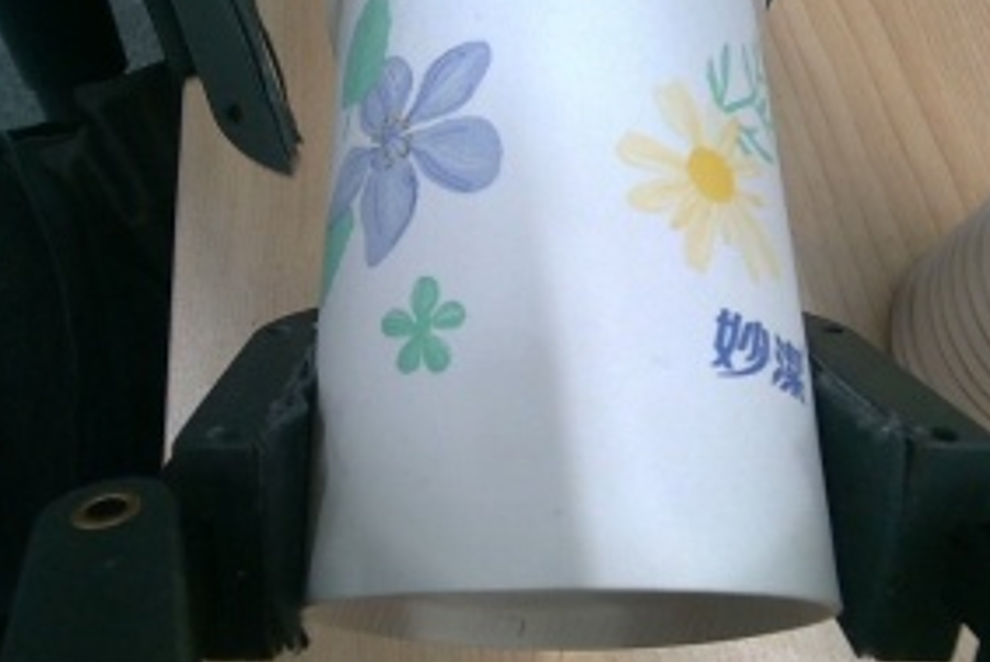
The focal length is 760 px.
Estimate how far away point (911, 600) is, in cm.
6.9
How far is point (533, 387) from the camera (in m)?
0.065
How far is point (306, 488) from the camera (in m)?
0.075
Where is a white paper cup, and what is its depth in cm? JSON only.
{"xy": [561, 250], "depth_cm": 6.8}
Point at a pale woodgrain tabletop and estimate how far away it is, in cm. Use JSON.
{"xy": [925, 57], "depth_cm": 24.0}
